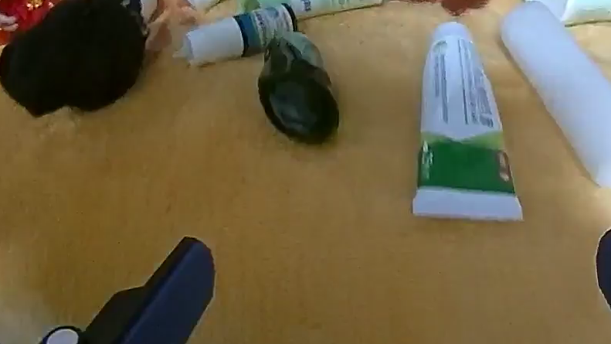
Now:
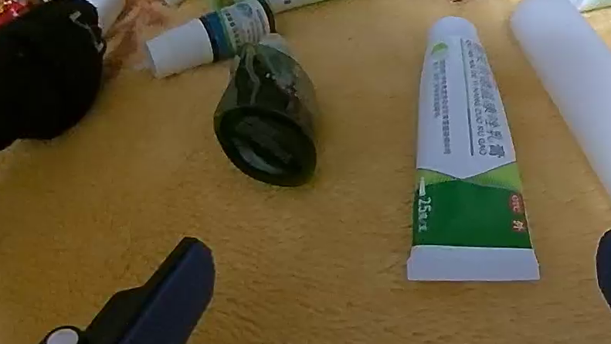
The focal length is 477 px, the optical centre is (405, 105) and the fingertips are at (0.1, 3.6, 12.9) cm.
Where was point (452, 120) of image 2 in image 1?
[450, 99]
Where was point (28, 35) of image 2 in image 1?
[84, 16]
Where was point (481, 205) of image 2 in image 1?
[473, 160]
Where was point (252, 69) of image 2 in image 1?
[286, 50]
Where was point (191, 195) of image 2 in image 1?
[227, 152]
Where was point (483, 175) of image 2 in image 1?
[474, 138]
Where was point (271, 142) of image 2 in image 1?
[306, 99]
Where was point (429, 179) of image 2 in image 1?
[430, 140]
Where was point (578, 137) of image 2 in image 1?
[556, 116]
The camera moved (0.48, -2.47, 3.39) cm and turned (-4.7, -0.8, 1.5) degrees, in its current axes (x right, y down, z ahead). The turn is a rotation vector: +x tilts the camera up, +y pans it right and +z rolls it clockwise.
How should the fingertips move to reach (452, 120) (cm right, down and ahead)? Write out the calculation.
Same point in image 1: (450, 99)
Lens distortion: small
Without the rotation = (450, 99) rotated by (4.7, 0.8, -1.5) degrees = (456, 58)
Disparity in y = 58 - 120 = -62 px
Pixels from centre = 58 - 105 = -47 px
Depth = (focal length · move down - pixels from centre · move ahead) / disparity = (477 · (-2.47) - (-47) · 3.39) / (-62) = (-1178.19 - (-159.33)) / (-62) = -1018.86 / (-62) = 16.4 cm
Right of the camera = (x - centre x) · depth / focal length = (452 - 405) · 16.4 / 477 = 1.6 cm
Down from the camera = (y - centre y) · depth / focal length = (120 - 105) · 16.4 / 477 = 0.5 cm
Offset = (right, down, depth) - fingertips = (1.6, 0.5, 16.4) - (0.1, 3.6, 12.9) = (1.5, -3.1, 3.5) cm
Is that point where the fingertips would close? no
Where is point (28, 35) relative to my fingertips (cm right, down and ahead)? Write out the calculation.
Same point in image 1: (84, 16)
Lens distortion: too large to triangulate
Depth by eye ≈ 14.3 cm
Right of the camera ≈ -14.9 cm
Down from the camera ≈ -2.7 cm
Offset = (right, down, depth) - fingertips = (-14.9, -2.7, 14.3) - (0.1, 3.6, 12.9) = (-15.0, -6.3, 1.4) cm
Is that point where the fingertips would close? no
